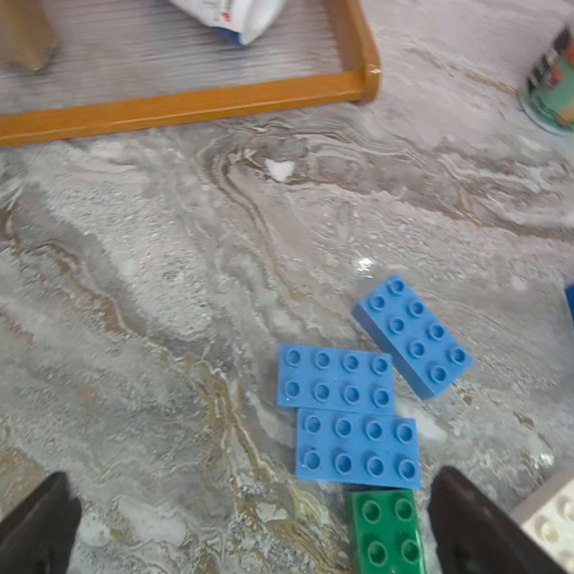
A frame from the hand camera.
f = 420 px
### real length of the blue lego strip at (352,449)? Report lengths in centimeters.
6.4

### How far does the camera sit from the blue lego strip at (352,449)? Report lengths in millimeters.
215

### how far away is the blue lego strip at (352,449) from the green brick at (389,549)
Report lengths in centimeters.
4.3

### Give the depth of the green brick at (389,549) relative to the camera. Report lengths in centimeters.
19.8

